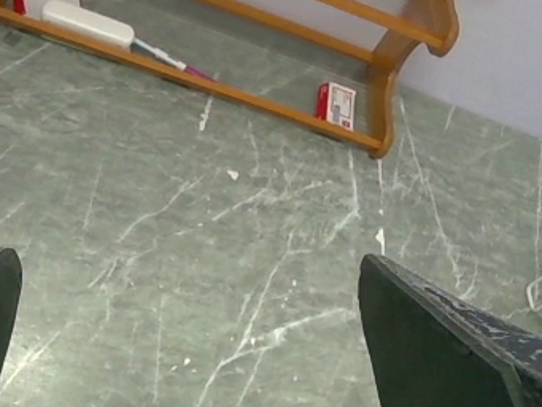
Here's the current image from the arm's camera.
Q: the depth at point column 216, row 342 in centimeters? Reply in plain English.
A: 55.0 centimeters, roughly.
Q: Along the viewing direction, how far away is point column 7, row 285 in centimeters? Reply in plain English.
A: Roughly 13.6 centimeters.
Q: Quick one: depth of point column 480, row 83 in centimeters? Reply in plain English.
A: Depth: 90.1 centimeters.
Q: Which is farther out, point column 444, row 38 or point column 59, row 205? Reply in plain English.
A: I think point column 444, row 38.
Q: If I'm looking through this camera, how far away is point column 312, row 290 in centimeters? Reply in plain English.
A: 62.8 centimeters, roughly.
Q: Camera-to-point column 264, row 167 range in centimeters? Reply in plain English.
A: The camera is 69.8 centimeters from point column 264, row 167.
